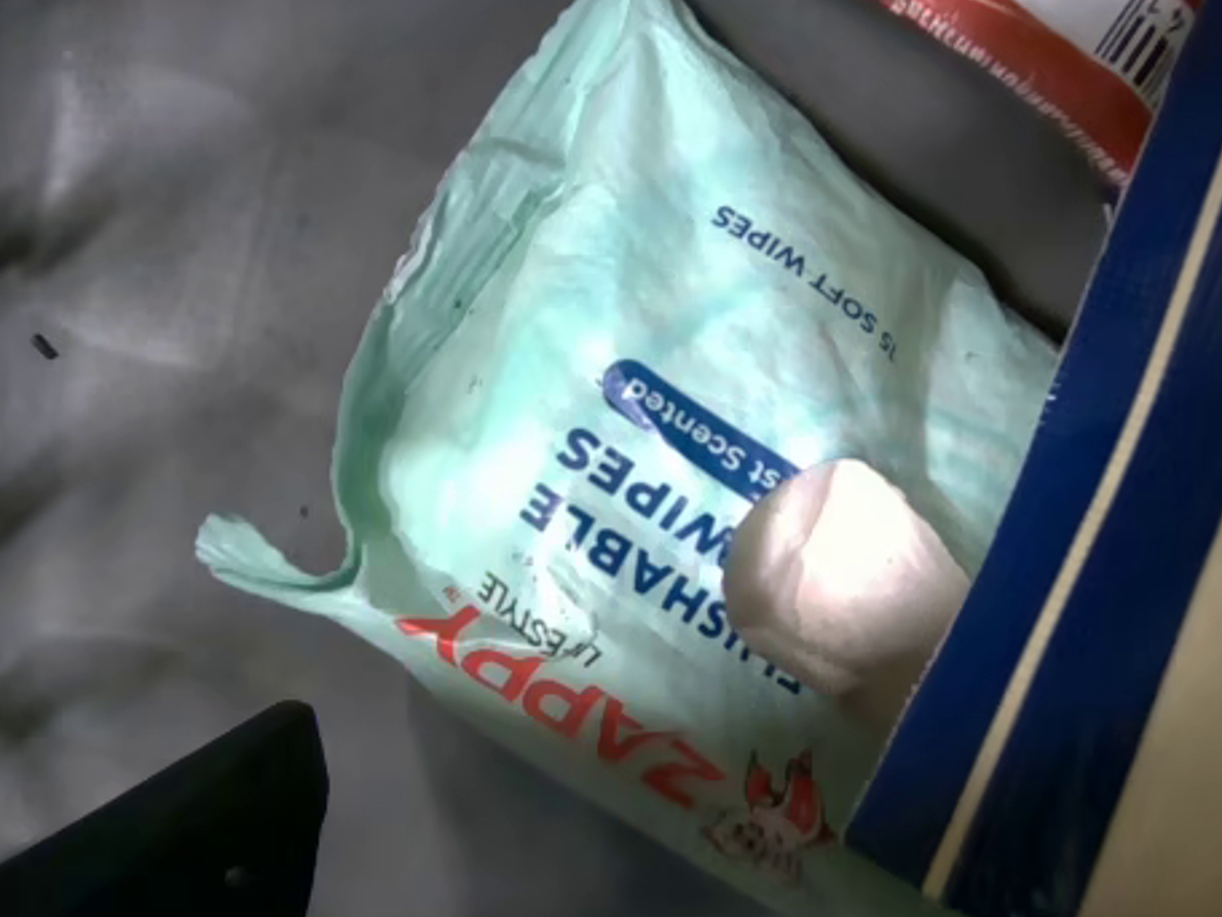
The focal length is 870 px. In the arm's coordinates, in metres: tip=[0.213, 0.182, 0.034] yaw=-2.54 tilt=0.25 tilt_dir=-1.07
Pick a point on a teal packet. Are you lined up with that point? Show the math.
Teal packet: pixel (676, 325)
Spot straight below the gripper: (656, 671)
Offset right in the image ≈ 0.001 m
Offset up in the image ≈ 0.048 m
Image right, in the arm's axes = (cos(yaw), sin(yaw)) = (cos(-2.54), sin(-2.54)) = (-0.824, -0.566)
Image up, in the arm's axes = (-sin(yaw), cos(yaw)) = (0.566, -0.824)
Move = offset right × image right + offset up × image up = 0.001 × (-0.824, -0.566) + 0.048 × (0.566, -0.824) = (0.026, -0.040) m
Goal = tip + move = (0.213, 0.182) + (0.026, -0.040) = (0.239, 0.142) m
Length of the move = √(0.026² + (-0.040)²) = 0.048 m
Lined up (within 0.02 m)? 0.048 ≥ 0.02, so no
